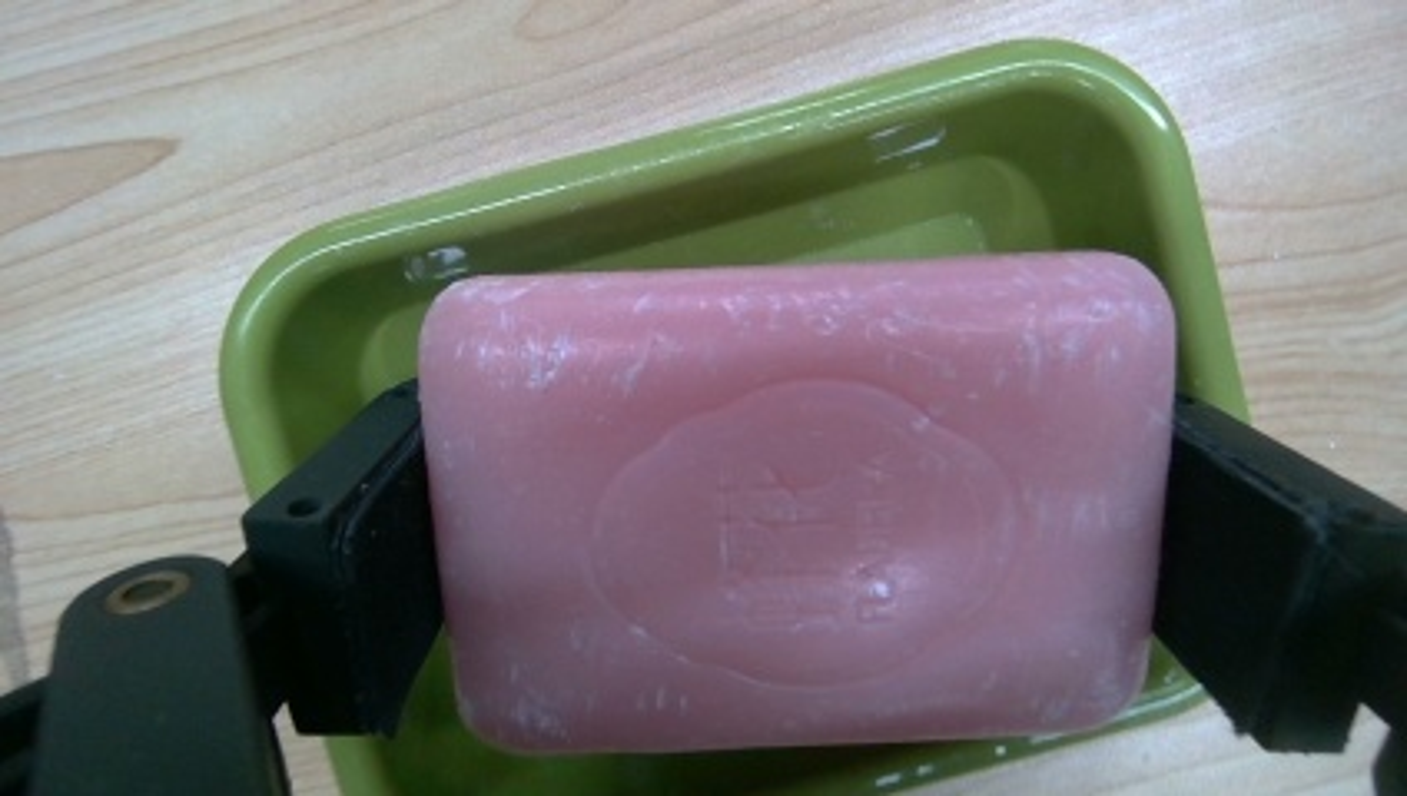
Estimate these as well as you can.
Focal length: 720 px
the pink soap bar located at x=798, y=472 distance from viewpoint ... 7.2cm
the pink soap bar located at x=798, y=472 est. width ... 5.0cm
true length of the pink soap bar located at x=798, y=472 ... 7.6cm
